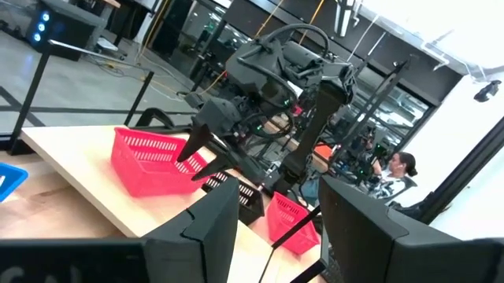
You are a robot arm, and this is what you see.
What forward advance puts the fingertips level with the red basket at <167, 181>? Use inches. 10.5 inches.
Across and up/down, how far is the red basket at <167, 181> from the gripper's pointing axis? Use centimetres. Left 15.1 centimetres / down 14.0 centimetres.
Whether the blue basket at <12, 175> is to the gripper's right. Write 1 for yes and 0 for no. 0
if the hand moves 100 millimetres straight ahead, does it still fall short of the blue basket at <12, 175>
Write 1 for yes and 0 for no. 1
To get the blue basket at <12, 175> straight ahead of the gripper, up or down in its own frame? Down.
